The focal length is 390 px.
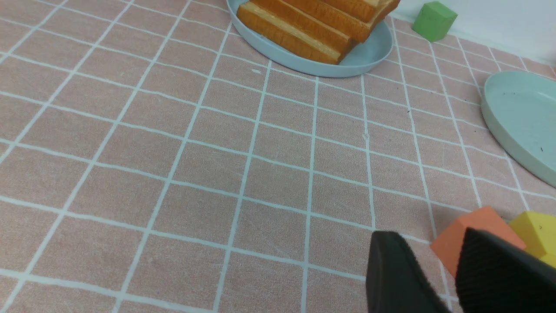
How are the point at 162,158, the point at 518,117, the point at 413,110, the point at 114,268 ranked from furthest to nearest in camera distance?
1. the point at 518,117
2. the point at 413,110
3. the point at 162,158
4. the point at 114,268

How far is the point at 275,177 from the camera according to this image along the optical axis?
281 millimetres

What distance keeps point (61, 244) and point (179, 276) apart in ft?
0.21

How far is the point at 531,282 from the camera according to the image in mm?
90

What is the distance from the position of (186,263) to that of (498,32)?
0.53m

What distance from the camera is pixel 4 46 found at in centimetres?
29.6

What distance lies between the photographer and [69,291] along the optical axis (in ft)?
0.64

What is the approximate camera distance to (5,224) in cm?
20.8

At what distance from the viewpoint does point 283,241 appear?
0.25 metres

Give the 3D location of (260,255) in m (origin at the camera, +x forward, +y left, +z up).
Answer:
(0.236, 0.012, -0.057)

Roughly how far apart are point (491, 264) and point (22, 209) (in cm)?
22.7

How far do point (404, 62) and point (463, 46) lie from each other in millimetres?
130

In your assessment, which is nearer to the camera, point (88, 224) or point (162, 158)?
point (88, 224)

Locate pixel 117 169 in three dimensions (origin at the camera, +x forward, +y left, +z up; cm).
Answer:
(24.9, 10.4, -0.5)

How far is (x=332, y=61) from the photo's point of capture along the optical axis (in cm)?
38.2

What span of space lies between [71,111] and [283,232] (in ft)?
0.55

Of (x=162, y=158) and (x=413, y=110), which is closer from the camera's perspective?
(x=162, y=158)

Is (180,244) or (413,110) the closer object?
(180,244)

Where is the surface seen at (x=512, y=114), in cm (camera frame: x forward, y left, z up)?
(43.1, -25.3, 5.2)

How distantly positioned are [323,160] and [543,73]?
0.41 m

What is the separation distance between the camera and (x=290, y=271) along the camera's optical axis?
0.769 ft

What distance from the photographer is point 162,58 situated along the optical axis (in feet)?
1.10

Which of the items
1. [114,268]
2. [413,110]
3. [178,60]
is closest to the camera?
[114,268]
